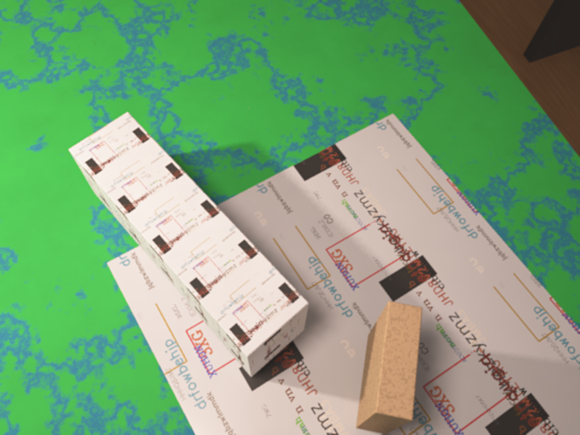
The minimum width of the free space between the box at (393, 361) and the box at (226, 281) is 60 millimetres.
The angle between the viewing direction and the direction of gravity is 27 deg.
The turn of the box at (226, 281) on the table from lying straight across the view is 48 deg.
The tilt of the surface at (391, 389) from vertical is 90 deg.
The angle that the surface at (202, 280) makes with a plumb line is 90 deg.
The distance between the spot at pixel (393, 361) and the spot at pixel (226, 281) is 147 millimetres.
